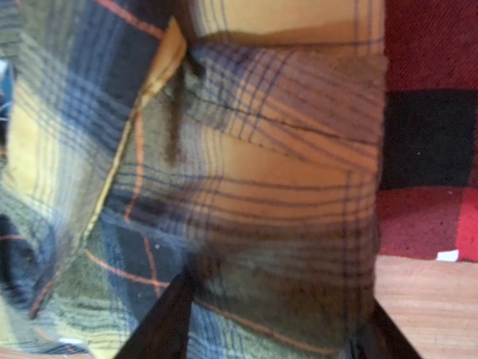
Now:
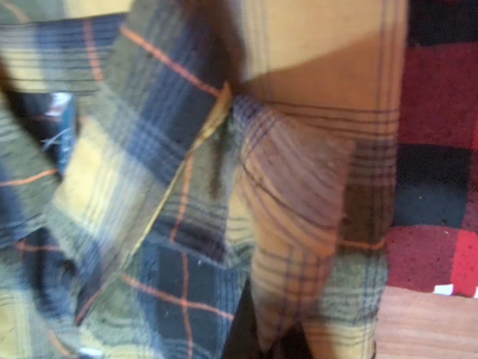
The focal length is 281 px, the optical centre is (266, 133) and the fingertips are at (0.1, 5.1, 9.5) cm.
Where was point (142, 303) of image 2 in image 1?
[114, 286]
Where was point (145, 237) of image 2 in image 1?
[99, 216]
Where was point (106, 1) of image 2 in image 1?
out of view
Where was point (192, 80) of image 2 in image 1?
[125, 16]
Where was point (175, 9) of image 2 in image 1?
out of view
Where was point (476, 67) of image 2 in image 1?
out of view
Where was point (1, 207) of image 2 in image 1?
out of view
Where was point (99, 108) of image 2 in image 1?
[25, 64]
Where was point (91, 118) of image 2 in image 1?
[20, 78]
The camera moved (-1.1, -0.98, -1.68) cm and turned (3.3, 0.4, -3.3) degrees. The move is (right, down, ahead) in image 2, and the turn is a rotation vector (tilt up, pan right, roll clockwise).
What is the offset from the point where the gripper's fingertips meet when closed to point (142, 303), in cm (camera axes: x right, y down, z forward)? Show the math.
In image 1: (114, 286)
Lens distortion: small
Corrected for the turn = (114, 286) rotated by (-3.3, -0.4, 3.3) degrees = (97, 299)
Parallax in x = 97 - 142 = -45 px
Pixels from centre = 97 - 266 = -169 px
Depth = (focal length * move right - pixels from centre * move ahead) / parallax = (281 * (-1.1) - (-169) * (-1.68)) / (-45) = (-309.1 - 283.92) / (-45) = -593.02 / (-45) = 13.2 cm
Right of the camera: about -5.8 cm
Down from the camera: about 7.5 cm
Offset = (right, down, depth) - fingertips = (-5.8, 7.5, 13.2) - (0.1, 5.1, 9.5) = (-5.9, 2.4, 3.7) cm
Is that point where the fingertips would close? no
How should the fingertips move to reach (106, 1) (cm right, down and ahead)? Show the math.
In image 1: out of view, so can't triangulate
Depth by eye: about 9.7 cm
Right of the camera: about -5.6 cm
Down from the camera: about -4.2 cm
Offset = (right, down, depth) - fingertips = (-5.6, -4.2, 9.7) - (0.1, 5.1, 9.5) = (-5.7, -9.3, 0.2) cm
Is that point where the fingertips would close? no
